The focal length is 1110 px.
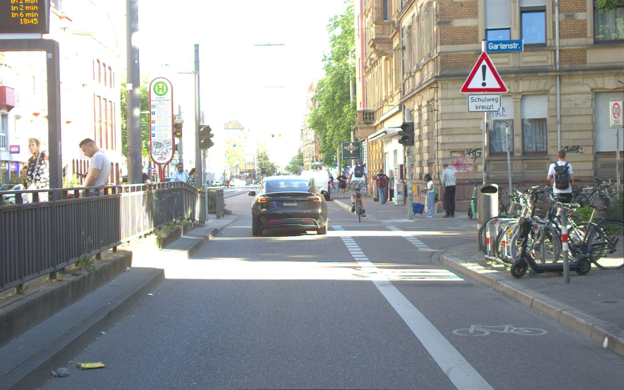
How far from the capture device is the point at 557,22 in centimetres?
3775

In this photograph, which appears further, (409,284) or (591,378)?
(409,284)

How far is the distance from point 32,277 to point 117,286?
139 inches

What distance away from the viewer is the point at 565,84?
124 feet

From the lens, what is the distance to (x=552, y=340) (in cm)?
1022

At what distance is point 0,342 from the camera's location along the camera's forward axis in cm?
865

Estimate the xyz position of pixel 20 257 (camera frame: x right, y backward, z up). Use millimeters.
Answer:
(-2604, -10024, -594)

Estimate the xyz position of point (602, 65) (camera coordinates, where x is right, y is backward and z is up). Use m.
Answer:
(9.80, -37.30, 4.17)

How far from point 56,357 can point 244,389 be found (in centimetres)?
164

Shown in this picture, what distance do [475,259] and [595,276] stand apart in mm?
4086

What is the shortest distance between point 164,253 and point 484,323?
8838mm

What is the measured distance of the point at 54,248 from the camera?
11337 mm

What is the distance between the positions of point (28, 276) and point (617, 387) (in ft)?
17.4

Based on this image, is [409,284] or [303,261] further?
[303,261]

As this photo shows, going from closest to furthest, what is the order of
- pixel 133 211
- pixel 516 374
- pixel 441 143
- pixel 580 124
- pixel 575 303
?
pixel 516 374 → pixel 575 303 → pixel 133 211 → pixel 580 124 → pixel 441 143

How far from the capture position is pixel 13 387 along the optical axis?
742cm

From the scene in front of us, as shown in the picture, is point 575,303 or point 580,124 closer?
point 575,303

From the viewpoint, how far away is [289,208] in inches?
1025

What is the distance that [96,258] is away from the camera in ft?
42.9

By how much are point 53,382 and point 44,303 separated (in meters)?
1.93

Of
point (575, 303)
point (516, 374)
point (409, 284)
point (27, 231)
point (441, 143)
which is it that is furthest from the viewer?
point (441, 143)

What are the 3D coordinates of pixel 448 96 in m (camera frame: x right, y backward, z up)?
(4.88, -39.36, 3.31)

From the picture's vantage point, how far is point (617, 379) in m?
8.39
